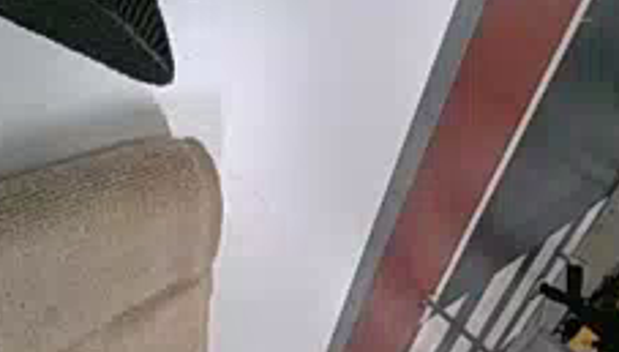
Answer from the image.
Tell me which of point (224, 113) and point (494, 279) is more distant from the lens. point (494, 279)
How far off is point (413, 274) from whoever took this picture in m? 3.17 m
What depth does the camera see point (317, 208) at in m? 0.45 m
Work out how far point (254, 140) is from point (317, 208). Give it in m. 0.10 m
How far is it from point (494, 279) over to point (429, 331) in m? 0.88 m
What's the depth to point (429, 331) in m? 4.08 m
